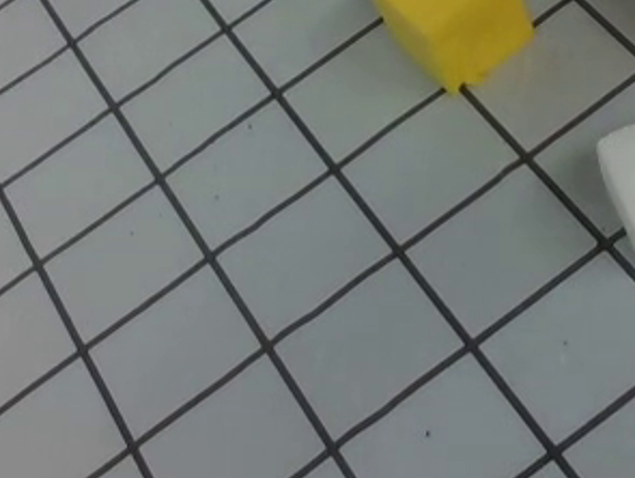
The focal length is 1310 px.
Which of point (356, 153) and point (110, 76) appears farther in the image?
point (110, 76)

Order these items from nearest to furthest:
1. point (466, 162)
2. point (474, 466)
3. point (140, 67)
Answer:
point (474, 466)
point (466, 162)
point (140, 67)

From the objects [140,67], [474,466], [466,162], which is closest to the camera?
[474,466]

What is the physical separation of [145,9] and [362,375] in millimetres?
178

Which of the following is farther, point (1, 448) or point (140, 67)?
point (140, 67)

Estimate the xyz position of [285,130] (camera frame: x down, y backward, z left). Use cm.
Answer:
(-3.6, -42.9, 1.1)

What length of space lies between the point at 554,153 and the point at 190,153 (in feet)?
0.404

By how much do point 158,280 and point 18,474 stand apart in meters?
0.069

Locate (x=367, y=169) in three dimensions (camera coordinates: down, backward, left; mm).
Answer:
(-22, -409, -15)

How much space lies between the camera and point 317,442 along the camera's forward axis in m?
0.368

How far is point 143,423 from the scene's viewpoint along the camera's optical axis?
0.391 meters

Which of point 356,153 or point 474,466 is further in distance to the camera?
point 356,153

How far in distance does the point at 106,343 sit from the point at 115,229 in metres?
0.041

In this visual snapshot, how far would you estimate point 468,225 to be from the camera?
38.6 cm

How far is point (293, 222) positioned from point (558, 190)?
0.273 ft

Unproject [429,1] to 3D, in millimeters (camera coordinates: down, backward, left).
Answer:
(-71, -387, -33)

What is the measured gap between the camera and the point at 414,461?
0.355 meters

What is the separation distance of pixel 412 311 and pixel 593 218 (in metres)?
0.059

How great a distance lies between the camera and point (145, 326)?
16.07 inches

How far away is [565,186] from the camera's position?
38.1 centimetres

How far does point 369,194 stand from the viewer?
0.404 meters

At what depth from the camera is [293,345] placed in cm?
38.6

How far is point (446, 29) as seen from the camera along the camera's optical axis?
38.6cm
